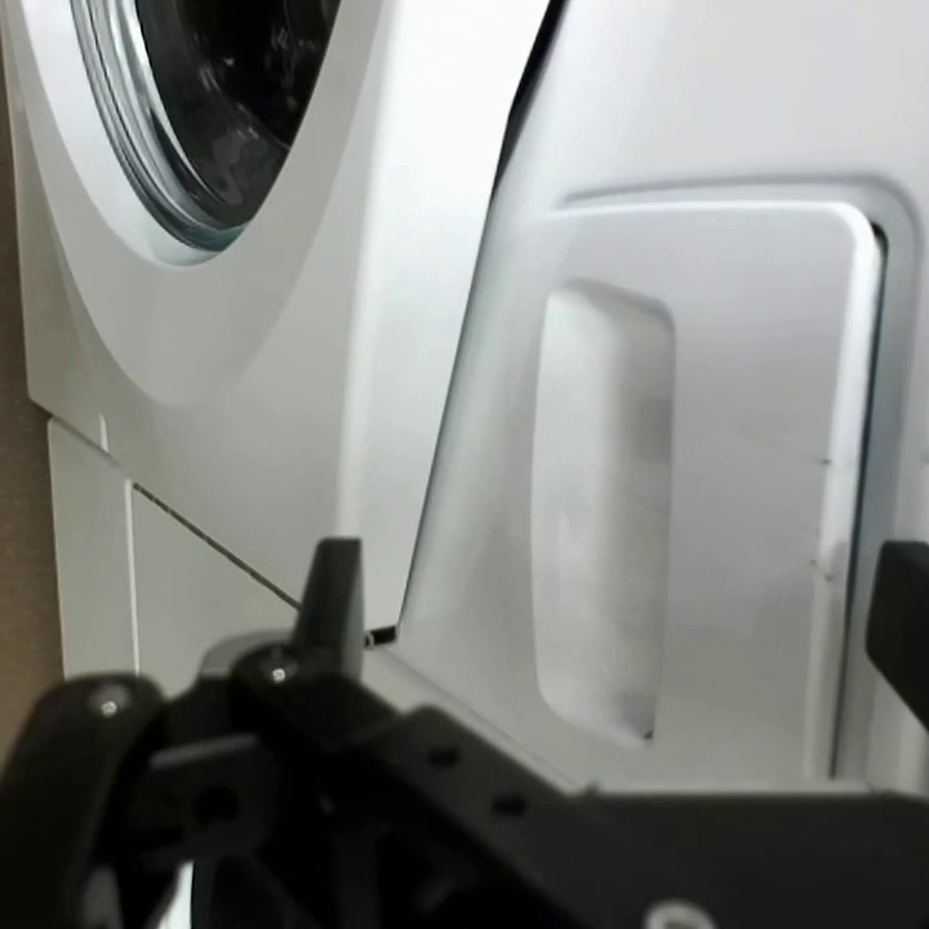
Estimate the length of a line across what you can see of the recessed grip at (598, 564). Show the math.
Physical size ≈ 11.1 cm
Endpoints: (591, 731), (610, 290)
Apparent size = √((610 - 591)² + (731 - 290)²) = 441 px
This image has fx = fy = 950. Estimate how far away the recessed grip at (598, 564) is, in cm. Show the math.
Distance = focal length × physical size / apparent size = 950 × 11.1 / 441 = 23.9 cm
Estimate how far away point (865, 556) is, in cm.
17.8
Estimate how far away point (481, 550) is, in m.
0.268
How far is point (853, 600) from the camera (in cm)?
17.9
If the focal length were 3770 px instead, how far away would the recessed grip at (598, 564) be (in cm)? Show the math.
Distance = focal length × physical size / apparent size = 3770 × 11.1 / 441 = 94.9 cm
